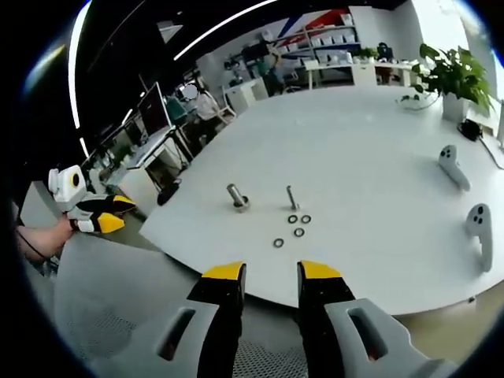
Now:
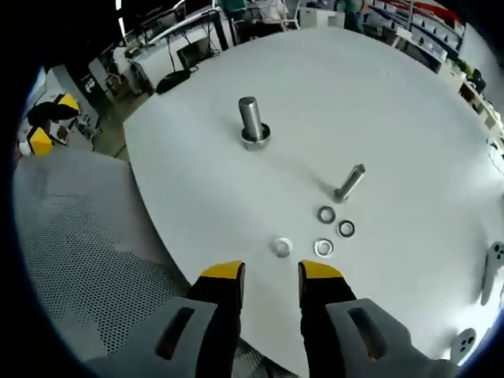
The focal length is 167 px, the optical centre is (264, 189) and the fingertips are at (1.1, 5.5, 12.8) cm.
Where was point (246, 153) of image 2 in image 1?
[240, 214]
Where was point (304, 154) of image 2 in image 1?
[269, 200]
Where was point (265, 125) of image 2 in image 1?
[244, 195]
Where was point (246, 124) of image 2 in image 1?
[235, 198]
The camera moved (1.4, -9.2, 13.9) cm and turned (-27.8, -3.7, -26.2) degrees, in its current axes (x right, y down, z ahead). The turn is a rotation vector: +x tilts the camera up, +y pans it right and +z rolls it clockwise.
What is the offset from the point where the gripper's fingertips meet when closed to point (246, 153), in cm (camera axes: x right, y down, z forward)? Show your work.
In image 1: (240, 214)
Lens distortion: small
Without the rotation = (240, 214) rotated by (27.8, 3.7, 26.2) degrees = (260, 122)
Shift in y = 122 - 153 = -31 px
Pixels from centre = 122 - 189 = -67 px
Depth = (focal length * move down - pixels from centre * move ahead) / shift = (167 * (-9.2) - (-67) * 13.9) / (-31) = (-1536.4 - (-931.3)) / (-31) = -605.1 / (-31) = 19.5 cm
Right of the camera: about -2.1 cm
Down from the camera: about -4.4 cm
Offset = (right, down, depth) - fingertips = (-2.1, -4.4, 19.5) - (1.1, 5.5, 12.8) = (-3.2, -9.9, 6.7) cm
Between the fingers? no
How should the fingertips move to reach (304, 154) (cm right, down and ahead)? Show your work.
In image 1: (269, 200)
Lens distortion: small
Without the rotation = (269, 200) rotated by (27.8, 3.7, 26.2) degrees = (294, 121)
Shift in y = 121 - 154 = -33 px
Pixels from centre = 121 - 189 = -68 px
Depth = (focal length * move down - pixels from centre * move ahead) / shift = (167 * (-9.2) - (-68) * 13.9) / (-33) = (-1536.4 - (-945.2)) / (-33) = -591.2 / (-33) = 17.9 cm
Right of the camera: about 4.4 cm
Down from the camera: about -3.9 cm
Offset = (right, down, depth) - fingertips = (4.4, -3.9, 17.9) - (1.1, 5.5, 12.8) = (3.3, -9.4, 5.1) cm
Between the fingers? no
